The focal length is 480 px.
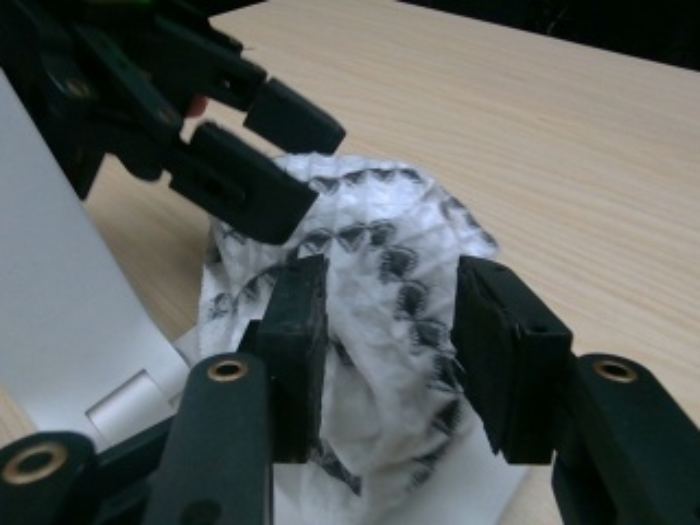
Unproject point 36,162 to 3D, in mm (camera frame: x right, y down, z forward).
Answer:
(-71, -23, 107)

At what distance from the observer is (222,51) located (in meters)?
0.188

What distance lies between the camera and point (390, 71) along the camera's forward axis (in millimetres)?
407

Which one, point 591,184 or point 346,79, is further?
point 346,79

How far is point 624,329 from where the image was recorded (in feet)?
0.661

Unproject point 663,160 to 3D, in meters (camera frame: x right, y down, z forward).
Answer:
(0.198, -0.064, 0.298)

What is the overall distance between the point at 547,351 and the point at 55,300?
0.362 ft

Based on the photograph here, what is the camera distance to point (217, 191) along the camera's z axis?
0.141 metres

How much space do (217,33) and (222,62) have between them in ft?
0.084

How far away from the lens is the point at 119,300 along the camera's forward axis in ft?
0.413

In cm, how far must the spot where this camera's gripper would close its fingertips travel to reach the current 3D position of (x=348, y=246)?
2.2

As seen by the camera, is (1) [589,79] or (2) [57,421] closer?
(2) [57,421]

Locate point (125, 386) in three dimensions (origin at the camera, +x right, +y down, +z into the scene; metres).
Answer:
(-0.061, 0.034, 0.129)

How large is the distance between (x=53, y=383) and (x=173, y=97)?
0.119m

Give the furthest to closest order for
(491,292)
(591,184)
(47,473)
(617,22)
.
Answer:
(617,22)
(591,184)
(491,292)
(47,473)

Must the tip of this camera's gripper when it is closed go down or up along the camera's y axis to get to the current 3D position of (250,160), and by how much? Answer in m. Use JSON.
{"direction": "up", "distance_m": 0.035}

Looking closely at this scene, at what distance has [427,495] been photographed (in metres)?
0.140

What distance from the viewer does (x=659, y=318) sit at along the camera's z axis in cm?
20.5

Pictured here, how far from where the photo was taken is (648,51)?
5.189 feet

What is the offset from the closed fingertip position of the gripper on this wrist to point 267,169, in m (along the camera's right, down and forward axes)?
(-0.032, -0.033, 0.023)

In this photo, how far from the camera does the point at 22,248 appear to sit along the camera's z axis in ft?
0.355

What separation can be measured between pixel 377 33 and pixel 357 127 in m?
0.200

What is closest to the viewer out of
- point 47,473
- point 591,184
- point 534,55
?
point 47,473

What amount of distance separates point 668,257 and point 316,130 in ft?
0.600

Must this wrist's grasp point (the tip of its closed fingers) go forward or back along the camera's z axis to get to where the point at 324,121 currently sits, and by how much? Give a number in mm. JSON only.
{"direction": "forward", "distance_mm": 89}

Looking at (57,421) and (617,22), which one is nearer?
(57,421)

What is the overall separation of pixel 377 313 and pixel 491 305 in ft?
0.100
